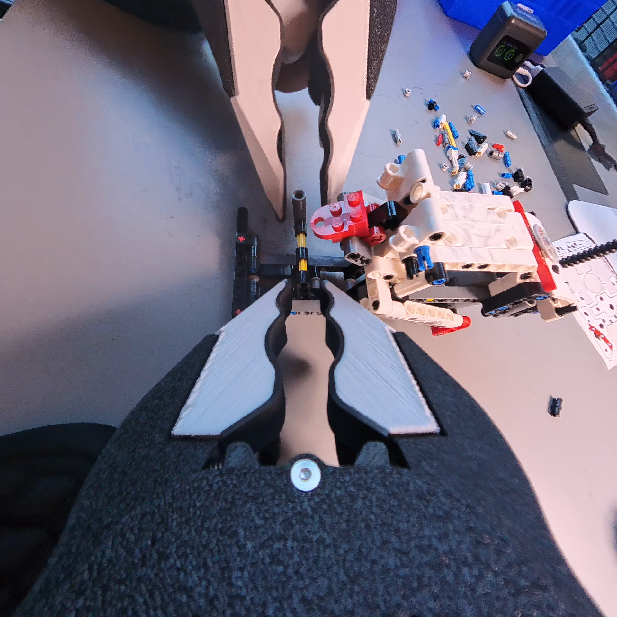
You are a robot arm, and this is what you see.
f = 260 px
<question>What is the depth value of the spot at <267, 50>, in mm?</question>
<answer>127</answer>
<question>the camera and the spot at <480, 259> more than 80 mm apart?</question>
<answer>Yes</answer>
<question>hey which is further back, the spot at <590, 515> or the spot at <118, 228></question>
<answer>spot at <590, 515></answer>
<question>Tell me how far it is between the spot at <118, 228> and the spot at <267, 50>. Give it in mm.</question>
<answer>126</answer>
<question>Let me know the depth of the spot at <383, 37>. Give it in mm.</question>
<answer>132</answer>
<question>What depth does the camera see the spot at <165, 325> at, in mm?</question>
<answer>144</answer>
